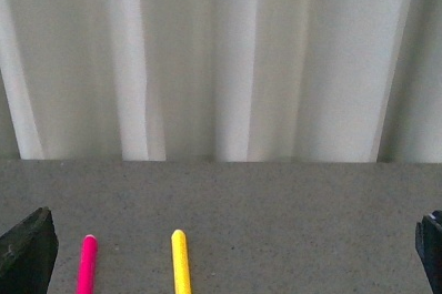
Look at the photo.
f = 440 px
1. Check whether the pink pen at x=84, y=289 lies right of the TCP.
no
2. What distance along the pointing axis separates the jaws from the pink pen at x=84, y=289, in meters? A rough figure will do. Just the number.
0.22
